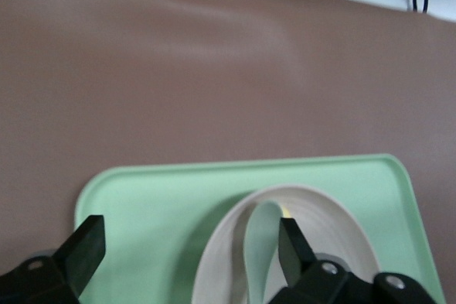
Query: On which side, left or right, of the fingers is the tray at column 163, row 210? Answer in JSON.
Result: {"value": "left"}
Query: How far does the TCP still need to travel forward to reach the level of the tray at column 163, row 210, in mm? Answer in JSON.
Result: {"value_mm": 77}
